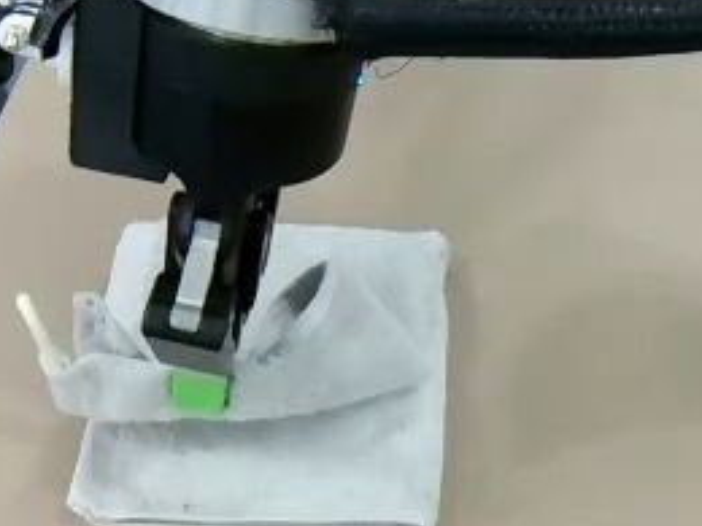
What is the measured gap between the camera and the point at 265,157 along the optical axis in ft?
0.99

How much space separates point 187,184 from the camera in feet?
1.02

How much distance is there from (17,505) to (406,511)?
7.24 inches

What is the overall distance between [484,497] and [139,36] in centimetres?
26.2

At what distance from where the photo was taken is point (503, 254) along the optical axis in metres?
0.54

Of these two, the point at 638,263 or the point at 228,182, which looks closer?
the point at 228,182

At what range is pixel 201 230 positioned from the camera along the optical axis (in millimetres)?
320

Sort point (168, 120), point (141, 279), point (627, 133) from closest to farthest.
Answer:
point (168, 120)
point (141, 279)
point (627, 133)

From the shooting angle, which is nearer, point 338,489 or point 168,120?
point 168,120

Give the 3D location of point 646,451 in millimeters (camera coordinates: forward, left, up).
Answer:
(455, -144, -89)

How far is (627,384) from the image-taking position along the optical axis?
18.94 inches

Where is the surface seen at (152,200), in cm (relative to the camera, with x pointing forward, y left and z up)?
(56.3, 11.5, 3.8)

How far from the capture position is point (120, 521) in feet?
1.40

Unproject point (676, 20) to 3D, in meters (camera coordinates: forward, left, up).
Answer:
(0.223, -0.077, 0.060)

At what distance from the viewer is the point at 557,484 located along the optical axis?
444 mm

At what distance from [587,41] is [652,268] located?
0.33m

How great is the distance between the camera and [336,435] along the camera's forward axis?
460mm

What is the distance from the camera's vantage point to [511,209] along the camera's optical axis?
1.838 ft

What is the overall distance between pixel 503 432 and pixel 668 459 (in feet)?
0.27

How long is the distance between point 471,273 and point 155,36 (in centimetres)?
28.4

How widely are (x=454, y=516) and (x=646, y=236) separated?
214mm

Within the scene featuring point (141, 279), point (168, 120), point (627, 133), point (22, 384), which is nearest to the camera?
point (168, 120)

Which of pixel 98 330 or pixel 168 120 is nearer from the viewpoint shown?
pixel 168 120
